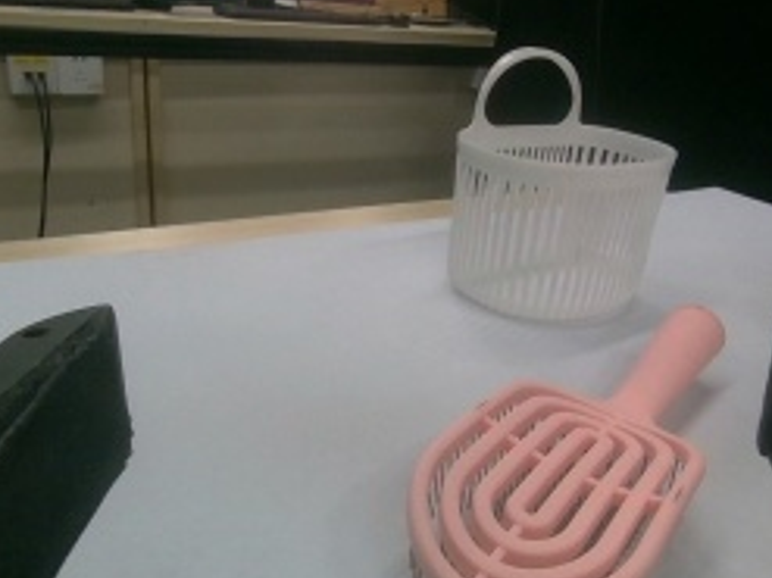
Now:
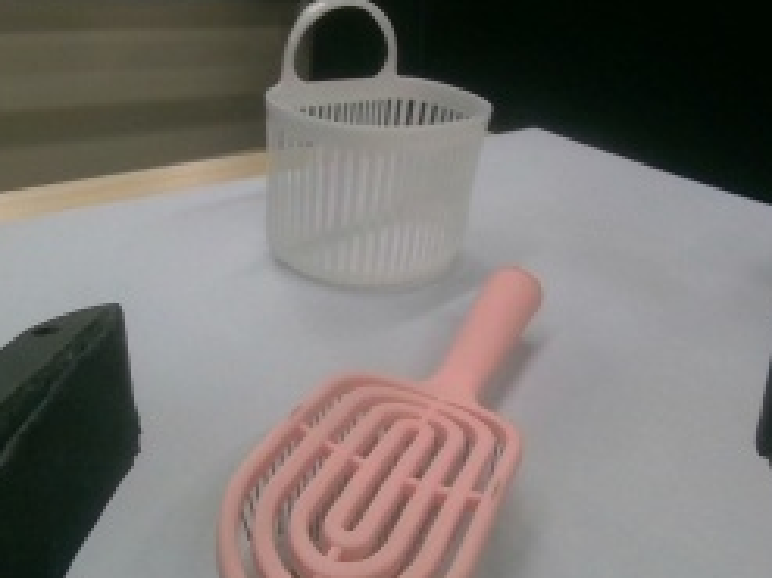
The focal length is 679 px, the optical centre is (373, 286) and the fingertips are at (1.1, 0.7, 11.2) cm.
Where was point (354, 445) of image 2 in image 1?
[535, 443]
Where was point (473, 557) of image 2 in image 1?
[654, 554]
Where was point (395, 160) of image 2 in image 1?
[577, 199]
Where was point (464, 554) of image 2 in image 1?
[644, 549]
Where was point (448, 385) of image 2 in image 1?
[626, 407]
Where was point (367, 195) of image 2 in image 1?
[548, 231]
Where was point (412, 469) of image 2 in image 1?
[591, 470]
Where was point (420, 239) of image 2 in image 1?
[598, 277]
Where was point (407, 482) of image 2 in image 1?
[587, 481]
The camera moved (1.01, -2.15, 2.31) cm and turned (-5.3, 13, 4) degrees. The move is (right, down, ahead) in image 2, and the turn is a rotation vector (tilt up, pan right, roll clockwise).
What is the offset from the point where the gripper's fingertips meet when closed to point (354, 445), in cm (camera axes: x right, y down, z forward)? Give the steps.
Same point in image 1: (535, 443)
Lens distortion: small
Corrected for the turn = (535, 443) rotated by (5.3, -13, -4) degrees = (385, 369)
Parallax in y = 369 - 445 = -76 px
Pixels from centre = 369 - 286 = 83 px
Depth = (focal length * move down - pixels from centre * move ahead) / parallax = (679 * (-2.15) - 83 * 2.31) / (-76) = (-1459.85 - 191.73) / (-76) = -1651.58 / (-76) = 21.7 cm
Right of the camera = (x - centre x) * depth / focal length = (354 - 373) * 21.7 / 679 = -0.6 cm
Down from the camera = (y - centre y) * depth / focal length = (445 - 286) * 21.7 / 679 = 5.1 cm
From the fingertips = (right, down, depth) - fingertips = (-0.6, 5.1, 21.7) - (1.1, 0.7, 11.2) = (-1.7, 4.4, 10.5) cm
Between the fingers? no
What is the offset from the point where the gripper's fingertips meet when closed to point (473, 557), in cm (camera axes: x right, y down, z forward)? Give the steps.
Same point in image 1: (654, 554)
Lens distortion: small
Corrected for the turn = (654, 554) rotated by (5.3, -13, -4) degrees = (495, 456)
Parallax in y = 456 - 557 = -101 px
Pixels from centre = 456 - 286 = 170 px
Depth = (focal length * move down - pixels from centre * move ahead) / parallax = (679 * (-2.15) - 170 * 2.31) / (-101) = (-1459.85 - 392.7) / (-101) = -1852.55 / (-101) = 18.3 cm
Right of the camera = (x - centre x) * depth / focal length = (473 - 373) * 18.3 / 679 = 2.7 cm
Down from the camera = (y - centre y) * depth / focal length = (557 - 286) * 18.3 / 679 = 7.3 cm
From the fingertips = (right, down, depth) - fingertips = (2.7, 7.3, 18.3) - (1.1, 0.7, 11.2) = (1.6, 6.6, 7.1) cm
Between the fingers? no
